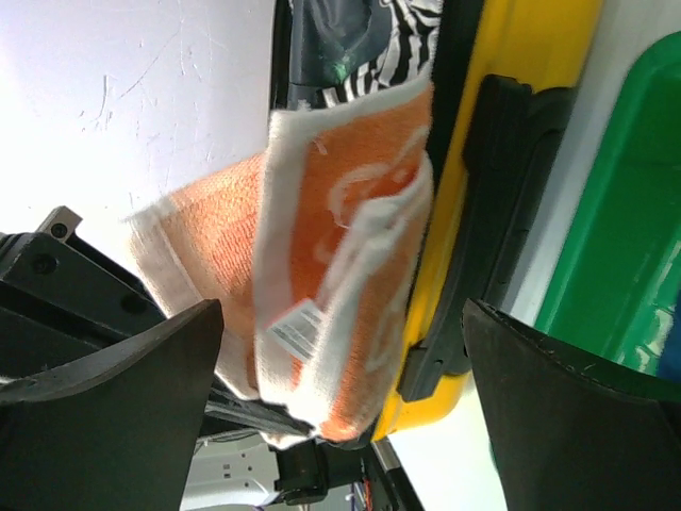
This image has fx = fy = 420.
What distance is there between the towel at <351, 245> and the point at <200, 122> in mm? 551mm
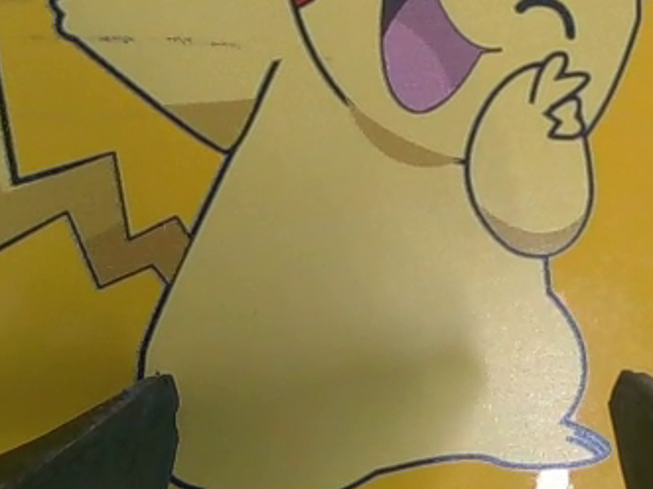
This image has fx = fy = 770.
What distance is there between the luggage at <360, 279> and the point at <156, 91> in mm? 57mm
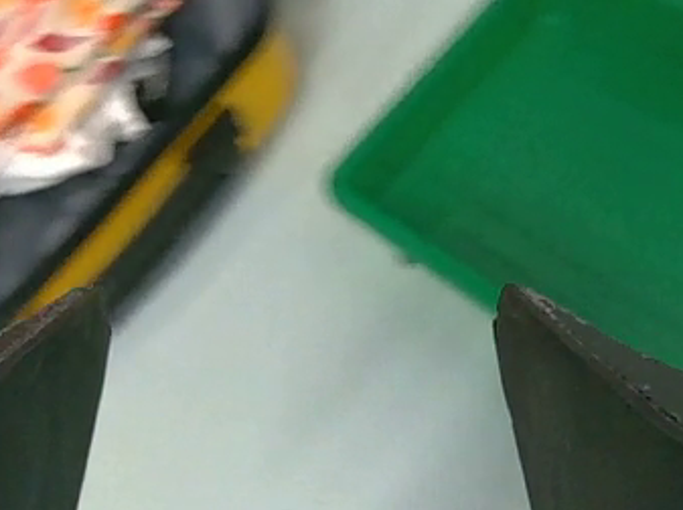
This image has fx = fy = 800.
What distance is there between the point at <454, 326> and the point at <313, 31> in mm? 279mm
